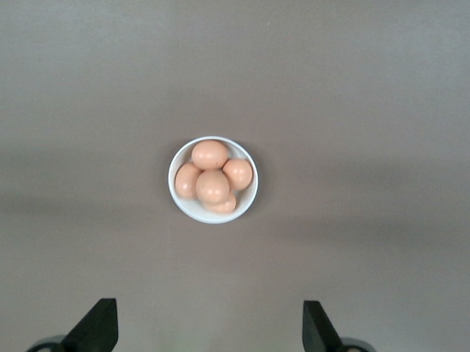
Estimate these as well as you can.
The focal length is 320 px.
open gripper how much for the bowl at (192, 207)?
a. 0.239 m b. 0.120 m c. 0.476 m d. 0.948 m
b.
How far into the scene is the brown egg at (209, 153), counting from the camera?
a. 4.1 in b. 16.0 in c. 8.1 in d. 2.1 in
b.
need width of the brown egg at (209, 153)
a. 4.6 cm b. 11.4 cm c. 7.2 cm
a.
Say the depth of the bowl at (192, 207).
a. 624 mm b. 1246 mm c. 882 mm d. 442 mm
d.
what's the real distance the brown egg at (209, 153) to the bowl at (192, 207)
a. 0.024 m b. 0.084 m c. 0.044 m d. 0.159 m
b.
